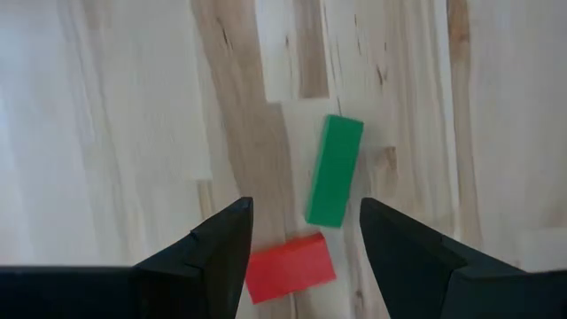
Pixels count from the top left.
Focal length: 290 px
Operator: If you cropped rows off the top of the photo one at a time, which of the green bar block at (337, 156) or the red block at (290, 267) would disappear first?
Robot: The green bar block
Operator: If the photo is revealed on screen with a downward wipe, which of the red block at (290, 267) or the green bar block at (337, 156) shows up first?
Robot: The green bar block
